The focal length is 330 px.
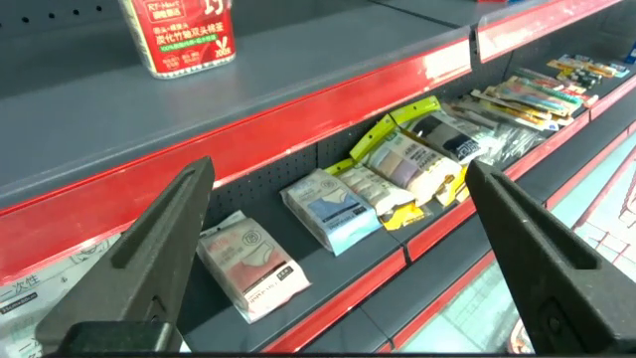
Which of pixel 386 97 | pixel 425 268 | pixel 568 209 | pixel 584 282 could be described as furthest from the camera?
pixel 568 209

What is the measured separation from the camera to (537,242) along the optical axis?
9.0 cm

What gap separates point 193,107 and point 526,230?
24.1 centimetres

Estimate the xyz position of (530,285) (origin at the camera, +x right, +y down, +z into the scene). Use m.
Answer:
(0.062, 0.029, 0.094)

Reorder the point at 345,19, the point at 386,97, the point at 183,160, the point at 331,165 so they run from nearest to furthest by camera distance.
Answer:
1. the point at 183,160
2. the point at 386,97
3. the point at 345,19
4. the point at 331,165

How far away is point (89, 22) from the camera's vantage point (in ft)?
1.408

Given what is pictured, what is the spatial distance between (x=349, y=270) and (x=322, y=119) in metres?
0.418

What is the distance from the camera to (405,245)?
0.684 meters

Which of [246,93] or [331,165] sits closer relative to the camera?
[246,93]

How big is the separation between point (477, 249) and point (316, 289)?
75.9 centimetres

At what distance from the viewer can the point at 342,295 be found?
620mm

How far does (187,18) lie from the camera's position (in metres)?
0.280

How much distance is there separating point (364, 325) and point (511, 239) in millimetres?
951

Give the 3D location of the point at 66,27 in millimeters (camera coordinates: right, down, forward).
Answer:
(-314, -200, 418)

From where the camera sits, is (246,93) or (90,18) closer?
(246,93)

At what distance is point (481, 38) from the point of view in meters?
0.394

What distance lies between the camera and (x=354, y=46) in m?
0.345

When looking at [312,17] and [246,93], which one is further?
[312,17]

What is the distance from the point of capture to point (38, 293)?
489 millimetres

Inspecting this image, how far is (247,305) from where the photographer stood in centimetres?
56.0

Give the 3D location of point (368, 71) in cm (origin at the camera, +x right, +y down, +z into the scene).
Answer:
(5.2, -10.9, 31.5)

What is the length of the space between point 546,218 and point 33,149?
0.973ft

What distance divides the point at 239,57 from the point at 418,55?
7.36 inches
